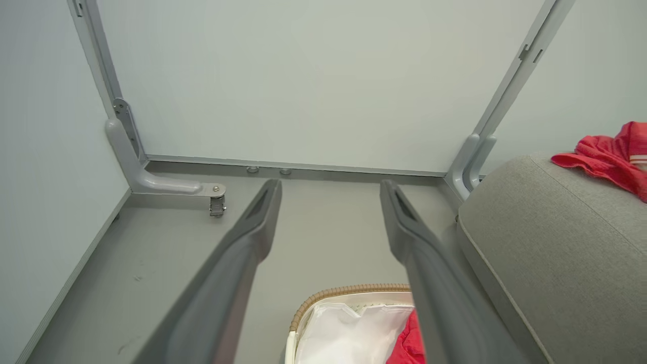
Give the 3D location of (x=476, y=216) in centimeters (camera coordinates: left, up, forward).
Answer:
(-35.7, -9.9, 56.4)

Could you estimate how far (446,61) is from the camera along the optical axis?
61.1 centimetres

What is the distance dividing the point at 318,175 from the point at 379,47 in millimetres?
440

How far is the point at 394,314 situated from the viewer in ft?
1.428

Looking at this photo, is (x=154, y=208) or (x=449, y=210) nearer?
(x=154, y=208)

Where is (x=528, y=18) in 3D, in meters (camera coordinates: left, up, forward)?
(-0.499, 0.378, 0.568)

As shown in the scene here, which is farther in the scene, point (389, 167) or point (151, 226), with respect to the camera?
point (389, 167)

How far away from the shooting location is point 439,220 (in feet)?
2.533

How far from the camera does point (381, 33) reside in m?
0.552

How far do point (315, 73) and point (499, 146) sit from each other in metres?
0.665

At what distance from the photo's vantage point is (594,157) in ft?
1.403

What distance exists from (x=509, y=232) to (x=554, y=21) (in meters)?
0.554

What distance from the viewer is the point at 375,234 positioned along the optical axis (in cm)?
69.1

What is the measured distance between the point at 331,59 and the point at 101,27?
0.481 metres

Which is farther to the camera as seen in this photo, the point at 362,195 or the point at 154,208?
the point at 362,195

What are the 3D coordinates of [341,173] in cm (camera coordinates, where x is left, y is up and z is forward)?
(-6.6, 0.2, 88.3)

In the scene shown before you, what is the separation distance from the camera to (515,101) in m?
0.709

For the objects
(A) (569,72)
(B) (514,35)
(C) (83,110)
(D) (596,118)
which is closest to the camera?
(C) (83,110)

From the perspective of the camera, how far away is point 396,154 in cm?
77.8

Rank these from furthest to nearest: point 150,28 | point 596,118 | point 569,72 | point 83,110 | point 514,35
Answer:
point 596,118
point 569,72
point 514,35
point 150,28
point 83,110

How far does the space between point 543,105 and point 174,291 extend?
110.6cm

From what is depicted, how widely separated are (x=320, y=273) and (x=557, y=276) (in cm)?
44.3

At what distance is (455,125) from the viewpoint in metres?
0.734
